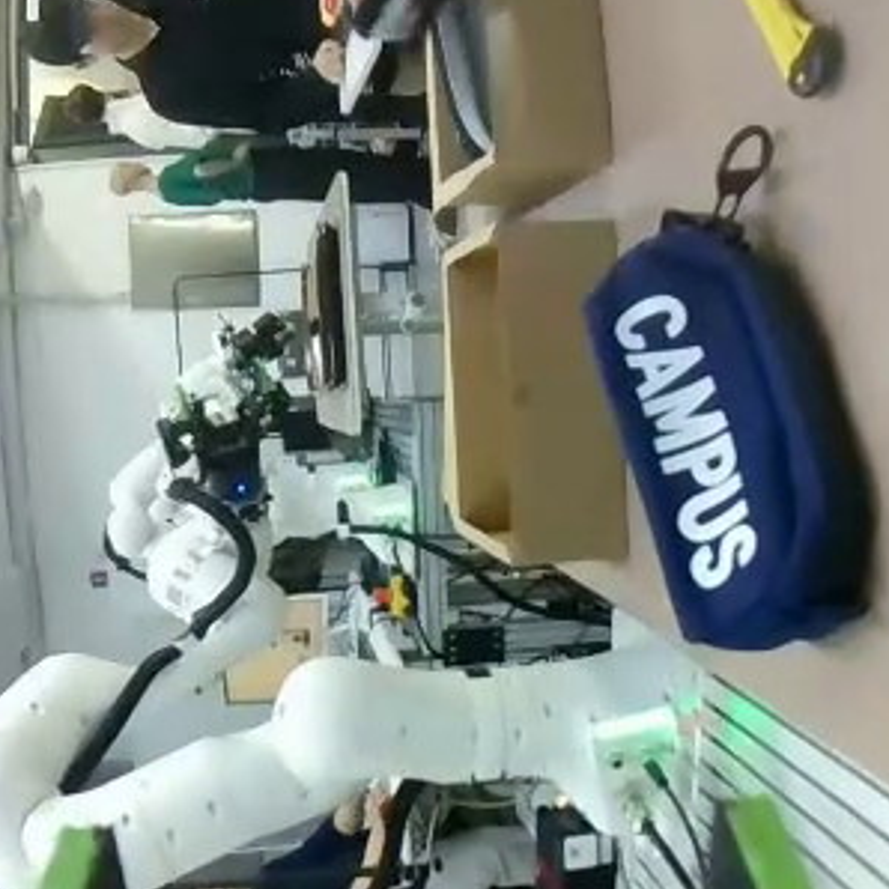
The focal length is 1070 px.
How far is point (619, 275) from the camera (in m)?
0.519
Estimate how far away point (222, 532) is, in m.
1.228
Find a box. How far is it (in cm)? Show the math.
Location: (538, 472)
Opposite edges: (531, 222), (536, 562)
Apparent span = √((536 − 531)² + (562 − 222)²) = 340 px
Real span ≈ 23.4 cm
Depth = focal length × real span / apparent span = 1070 × 23.4 / 340 = 73.6 cm
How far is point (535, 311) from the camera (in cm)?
70.9
